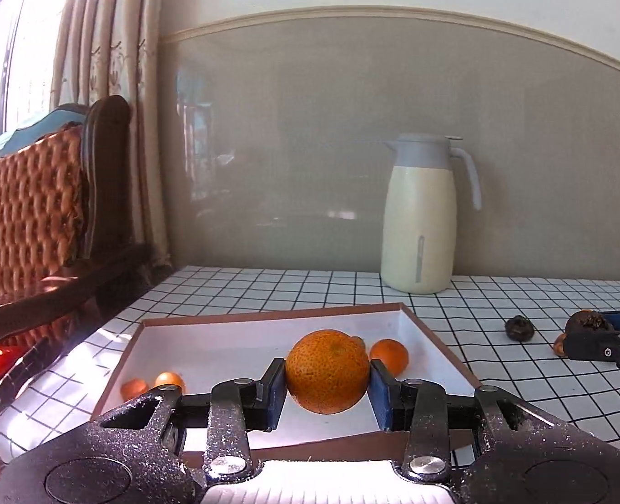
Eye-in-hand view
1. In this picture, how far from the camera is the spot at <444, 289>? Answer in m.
The spot at <444, 289> sits about 0.58 m away.
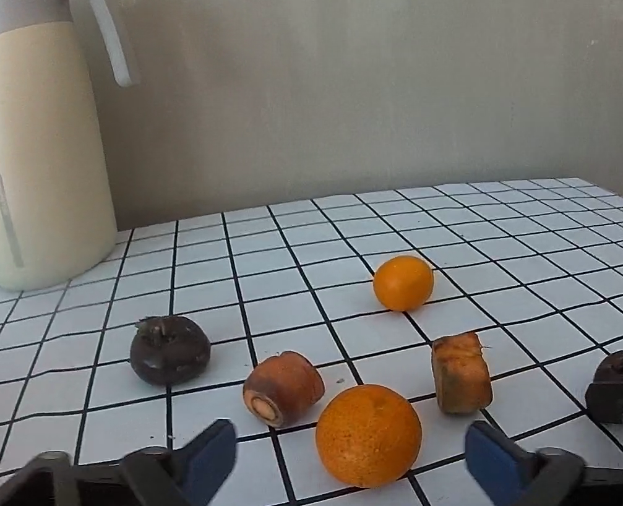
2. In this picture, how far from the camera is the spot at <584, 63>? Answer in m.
The spot at <584, 63> sits about 0.52 m away.
